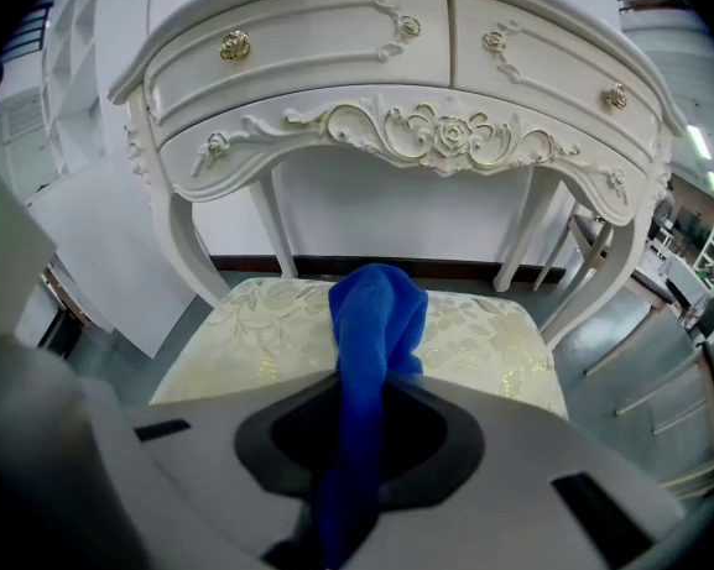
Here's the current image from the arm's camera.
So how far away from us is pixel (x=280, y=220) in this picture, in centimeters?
60.8 centimeters

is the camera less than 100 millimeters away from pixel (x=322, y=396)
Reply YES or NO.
YES

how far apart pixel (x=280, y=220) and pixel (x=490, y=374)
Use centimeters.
68.2 centimeters

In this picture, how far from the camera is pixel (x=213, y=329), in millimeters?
146 millimeters

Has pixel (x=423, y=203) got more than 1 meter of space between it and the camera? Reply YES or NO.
NO

